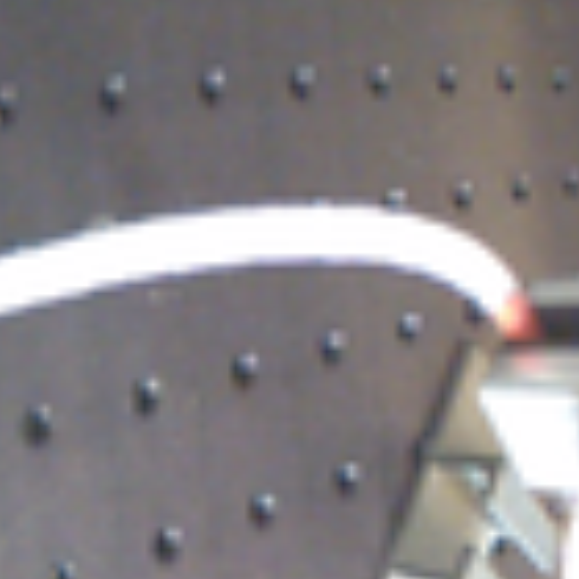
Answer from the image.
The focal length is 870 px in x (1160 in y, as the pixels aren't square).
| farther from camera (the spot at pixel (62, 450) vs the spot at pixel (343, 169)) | The spot at pixel (343, 169). |
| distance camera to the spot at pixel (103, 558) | 7 in. |
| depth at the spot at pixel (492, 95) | 10 in. |
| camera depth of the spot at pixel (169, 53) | 7 in. |
